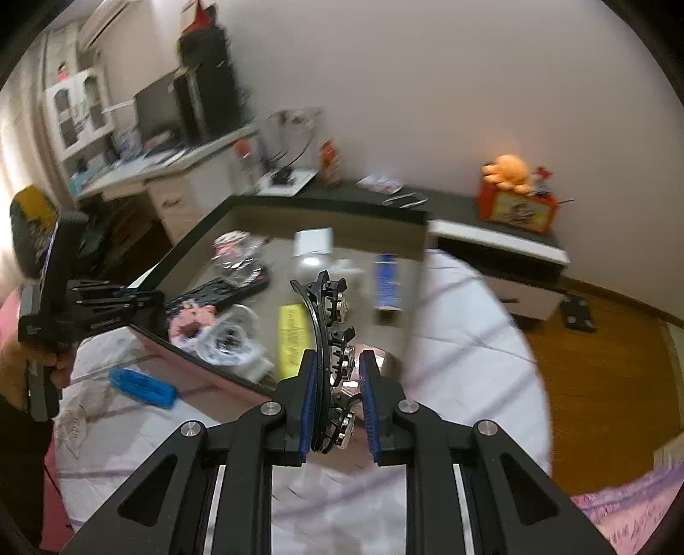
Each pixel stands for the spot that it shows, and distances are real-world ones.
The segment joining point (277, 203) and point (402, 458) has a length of 333 millimeters.
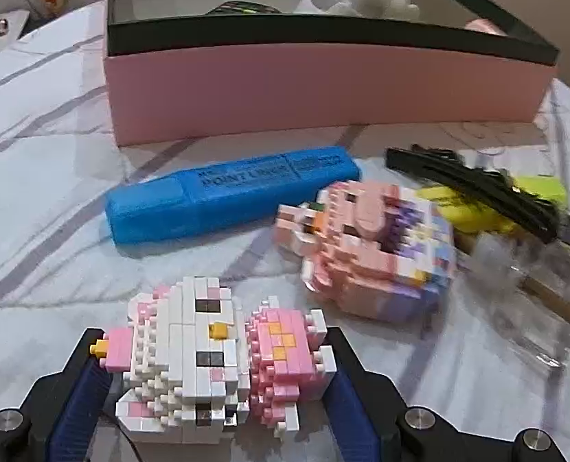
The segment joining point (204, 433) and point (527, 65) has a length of 269 millimeters.
